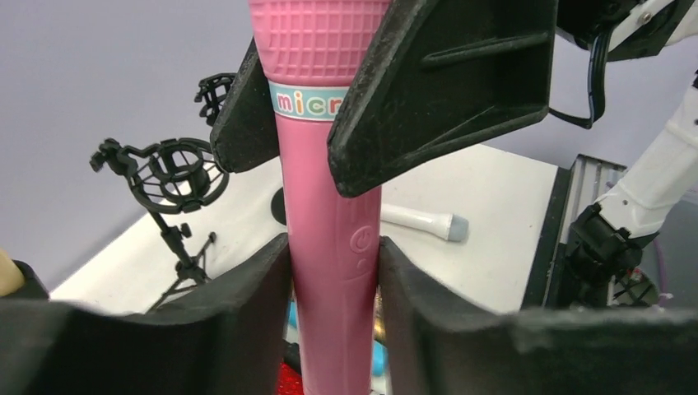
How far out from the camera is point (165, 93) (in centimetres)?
68.0

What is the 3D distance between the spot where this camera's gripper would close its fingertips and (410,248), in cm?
50.7

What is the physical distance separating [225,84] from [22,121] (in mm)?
299

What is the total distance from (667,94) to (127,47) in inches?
36.60

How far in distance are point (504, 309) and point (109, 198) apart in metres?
0.720

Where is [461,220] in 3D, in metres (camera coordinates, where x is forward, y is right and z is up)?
(0.625, 0.201, -0.032)

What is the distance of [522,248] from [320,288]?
59.9 centimetres

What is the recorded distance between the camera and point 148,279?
61.8 cm

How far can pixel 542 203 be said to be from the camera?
0.693 meters

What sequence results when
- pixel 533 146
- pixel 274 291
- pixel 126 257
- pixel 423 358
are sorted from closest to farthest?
1. pixel 423 358
2. pixel 274 291
3. pixel 126 257
4. pixel 533 146

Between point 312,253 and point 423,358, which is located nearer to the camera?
point 423,358

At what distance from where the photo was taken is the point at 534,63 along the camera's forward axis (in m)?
0.106

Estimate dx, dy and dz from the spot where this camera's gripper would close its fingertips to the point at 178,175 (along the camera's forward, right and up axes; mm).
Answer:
(199, -161, 43)

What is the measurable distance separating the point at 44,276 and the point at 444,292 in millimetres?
759

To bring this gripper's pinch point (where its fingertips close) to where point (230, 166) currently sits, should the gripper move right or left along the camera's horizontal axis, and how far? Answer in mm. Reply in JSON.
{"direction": "left", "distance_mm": 32}

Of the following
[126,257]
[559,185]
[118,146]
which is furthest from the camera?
[559,185]

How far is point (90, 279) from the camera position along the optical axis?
62.3 centimetres

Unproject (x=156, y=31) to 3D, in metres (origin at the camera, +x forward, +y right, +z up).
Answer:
(0.621, -0.335, 0.300)

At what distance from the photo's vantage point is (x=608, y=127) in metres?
0.701

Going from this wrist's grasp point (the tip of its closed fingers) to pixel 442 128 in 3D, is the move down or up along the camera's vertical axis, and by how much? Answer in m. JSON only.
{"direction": "up", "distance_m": 0.037}

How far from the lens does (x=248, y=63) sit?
112mm

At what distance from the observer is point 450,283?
58.7 centimetres

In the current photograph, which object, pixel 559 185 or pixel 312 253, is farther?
pixel 559 185

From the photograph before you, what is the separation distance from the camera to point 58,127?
0.542 metres

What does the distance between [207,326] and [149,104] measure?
721mm

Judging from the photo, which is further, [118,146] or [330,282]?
[118,146]

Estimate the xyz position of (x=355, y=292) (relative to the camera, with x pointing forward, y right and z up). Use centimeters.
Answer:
(12.3, 0.3, -3.1)
